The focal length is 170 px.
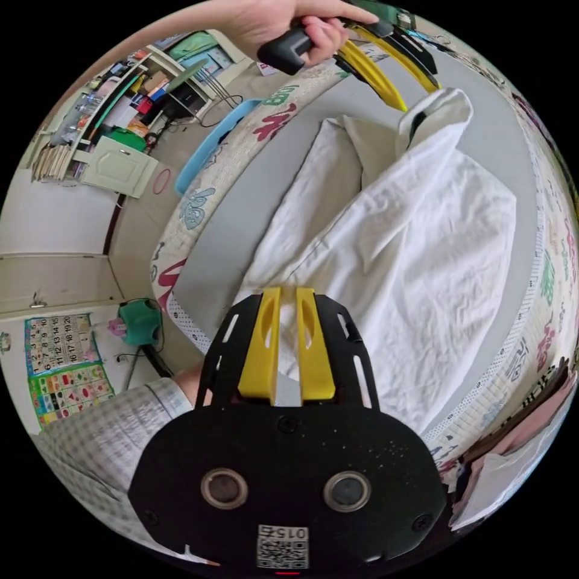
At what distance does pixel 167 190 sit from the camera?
1.228m

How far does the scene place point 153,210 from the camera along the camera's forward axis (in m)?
1.314

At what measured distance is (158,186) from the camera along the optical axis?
1285 millimetres
